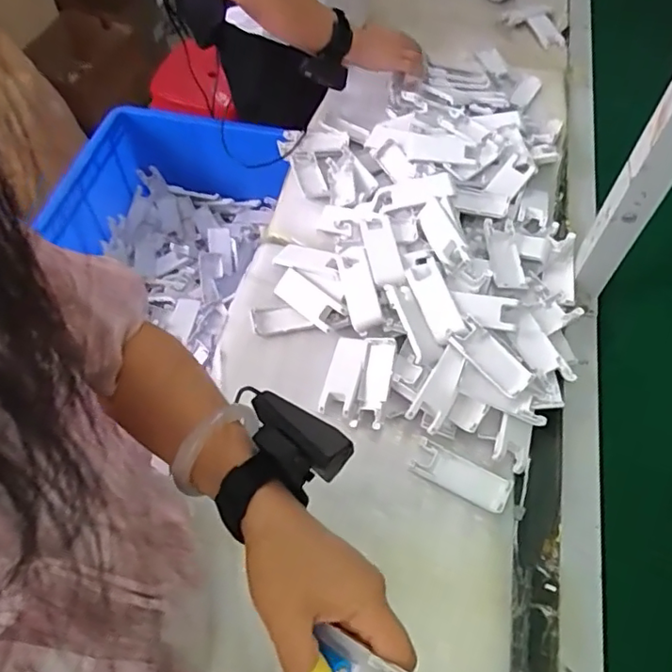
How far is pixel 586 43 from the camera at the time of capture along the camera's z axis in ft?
3.643

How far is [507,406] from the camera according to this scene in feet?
2.007

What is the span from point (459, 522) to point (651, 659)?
1.172 ft

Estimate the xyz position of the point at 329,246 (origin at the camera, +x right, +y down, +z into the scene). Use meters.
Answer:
(-0.008, -0.117, 0.727)

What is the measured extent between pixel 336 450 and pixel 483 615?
0.297 meters

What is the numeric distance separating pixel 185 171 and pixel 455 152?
0.523m

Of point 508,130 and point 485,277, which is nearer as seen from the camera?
point 485,277

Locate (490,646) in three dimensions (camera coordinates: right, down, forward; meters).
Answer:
(0.143, 0.287, 0.518)

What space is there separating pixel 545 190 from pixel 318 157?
1.098ft

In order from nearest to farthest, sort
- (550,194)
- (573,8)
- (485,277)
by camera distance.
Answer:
(485,277), (550,194), (573,8)

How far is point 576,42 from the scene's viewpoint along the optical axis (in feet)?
3.666

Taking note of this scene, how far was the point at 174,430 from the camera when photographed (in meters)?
0.394

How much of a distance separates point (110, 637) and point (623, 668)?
676 mm

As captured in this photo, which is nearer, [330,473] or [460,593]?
[330,473]

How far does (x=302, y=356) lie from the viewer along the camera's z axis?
70.1cm

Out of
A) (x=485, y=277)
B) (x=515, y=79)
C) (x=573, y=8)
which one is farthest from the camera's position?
(x=573, y=8)

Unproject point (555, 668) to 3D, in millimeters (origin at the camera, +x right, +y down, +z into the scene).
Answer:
(201, 305, 514)

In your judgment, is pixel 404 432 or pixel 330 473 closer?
pixel 330 473

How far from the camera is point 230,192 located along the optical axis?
3.500 feet

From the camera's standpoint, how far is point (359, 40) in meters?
0.865

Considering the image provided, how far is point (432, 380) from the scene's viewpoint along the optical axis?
2.046ft

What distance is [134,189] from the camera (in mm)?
1023

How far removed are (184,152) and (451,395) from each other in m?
0.676
